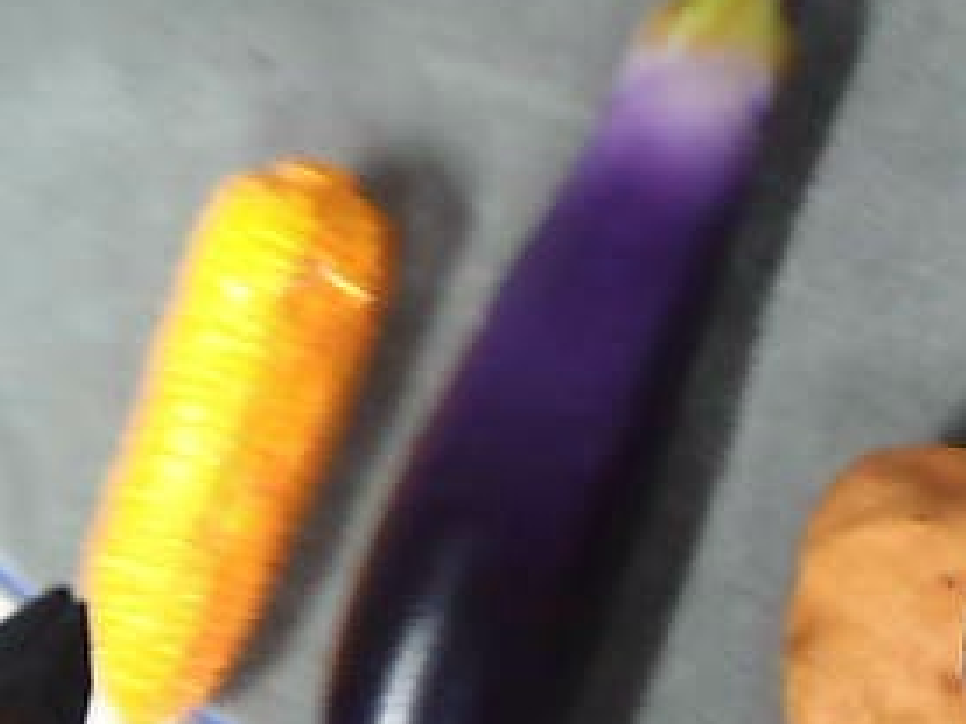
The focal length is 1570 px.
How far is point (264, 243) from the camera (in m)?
0.351
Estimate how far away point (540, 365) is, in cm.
31.1
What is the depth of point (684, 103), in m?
0.312
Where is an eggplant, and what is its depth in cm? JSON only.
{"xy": [474, 624], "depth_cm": 30.3}
